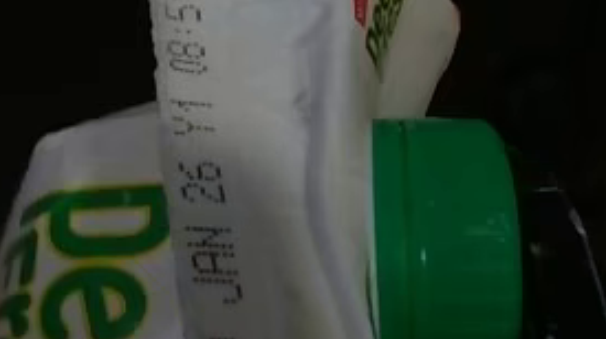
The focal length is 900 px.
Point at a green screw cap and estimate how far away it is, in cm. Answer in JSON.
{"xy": [448, 260], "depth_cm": 7.3}
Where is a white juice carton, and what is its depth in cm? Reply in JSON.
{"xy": [256, 304], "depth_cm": 6.8}
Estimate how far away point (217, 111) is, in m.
0.08
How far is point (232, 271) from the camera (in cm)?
6.9
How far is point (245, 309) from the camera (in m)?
0.07
